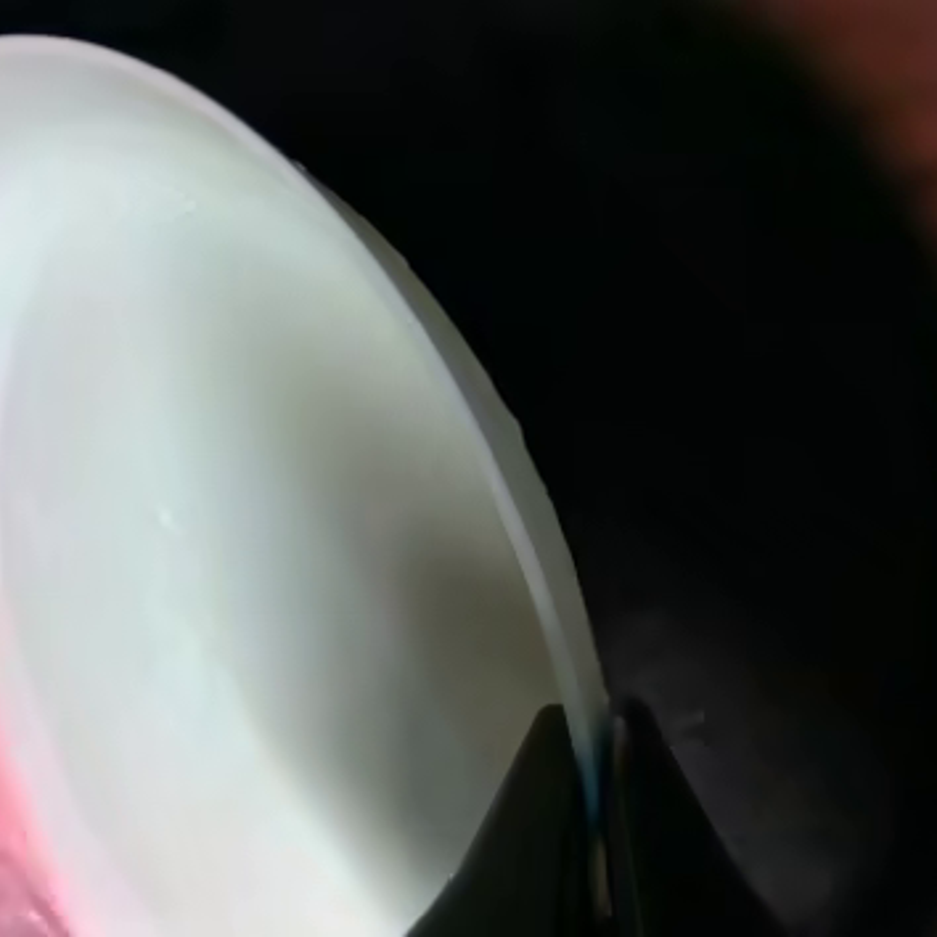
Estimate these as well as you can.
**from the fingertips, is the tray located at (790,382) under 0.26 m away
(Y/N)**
Y.

